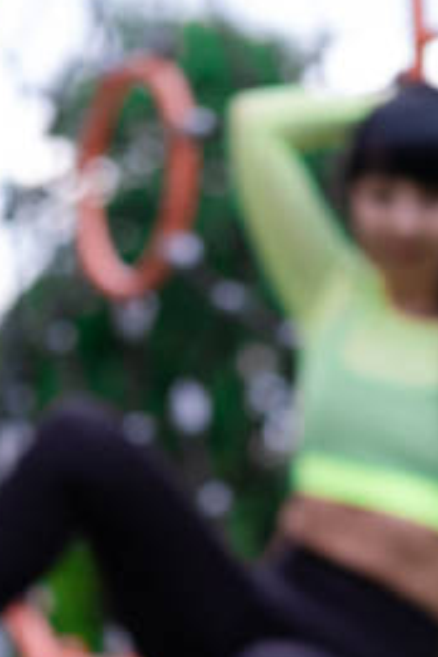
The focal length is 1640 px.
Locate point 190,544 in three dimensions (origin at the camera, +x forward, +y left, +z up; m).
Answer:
(1.90, 0.03, -0.25)

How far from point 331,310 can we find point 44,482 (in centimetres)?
48

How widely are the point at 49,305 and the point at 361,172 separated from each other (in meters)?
2.70

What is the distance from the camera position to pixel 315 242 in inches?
86.5

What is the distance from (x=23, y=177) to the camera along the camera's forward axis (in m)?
4.01

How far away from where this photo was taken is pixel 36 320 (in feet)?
15.4

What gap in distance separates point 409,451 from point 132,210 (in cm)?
890

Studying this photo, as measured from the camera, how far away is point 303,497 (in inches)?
78.3

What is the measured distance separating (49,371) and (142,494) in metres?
7.13

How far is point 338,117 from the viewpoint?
219cm

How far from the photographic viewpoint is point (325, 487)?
1.97 metres

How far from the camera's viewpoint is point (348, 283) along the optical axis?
2150mm

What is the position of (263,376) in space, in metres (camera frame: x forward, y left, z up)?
(10.13, -0.27, -0.30)

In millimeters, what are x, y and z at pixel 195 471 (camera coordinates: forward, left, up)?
(4639, 68, -407)

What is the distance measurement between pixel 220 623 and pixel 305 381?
1.18 ft

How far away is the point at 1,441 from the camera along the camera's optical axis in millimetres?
4160

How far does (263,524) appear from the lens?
10674mm

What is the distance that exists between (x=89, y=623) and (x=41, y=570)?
5.44 metres
